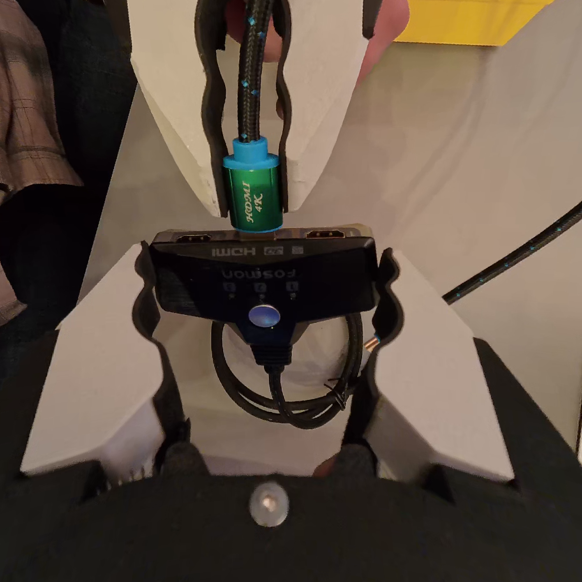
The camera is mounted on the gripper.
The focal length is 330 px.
If I'm looking through this camera, how far away is pixel <256, 142>? In cm, please.
Answer:
10.3 cm
How far into the scene is pixel <151, 12>, counting from the camera? In cm, please.
Answer:
9.2 cm
Estimate the camera's range to pixel <527, 271>. In cm, please.
Answer:
31.9 cm
Work out how far pixel <27, 65> is from the camera's viewpoint. In cm, please.
Answer:
28.0 cm
Find the depth of pixel <318, 5>. In cm, please.
Answer:
9.1 cm
How far is pixel <433, 326> from me, looking through this camera? In cm, please.
Answer:
9.3 cm
the depth at pixel <294, 165>? In cm, please.
Answer:
10.6 cm
Determine the distance from pixel <151, 12> to pixel <318, 5>. In cm, please.
Answer:
4.9 cm
